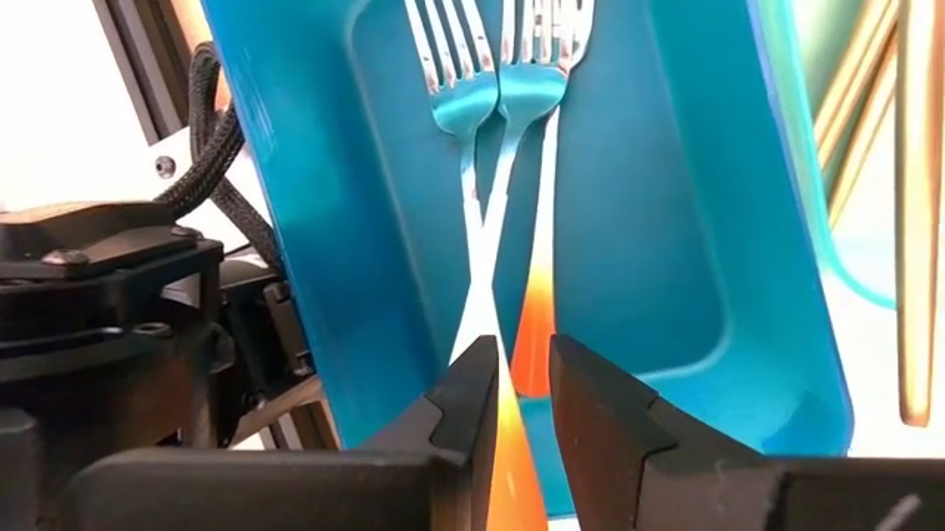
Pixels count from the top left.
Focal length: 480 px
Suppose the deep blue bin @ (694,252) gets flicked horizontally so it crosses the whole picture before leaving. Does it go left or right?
Left.
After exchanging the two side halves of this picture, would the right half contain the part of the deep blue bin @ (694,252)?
No.
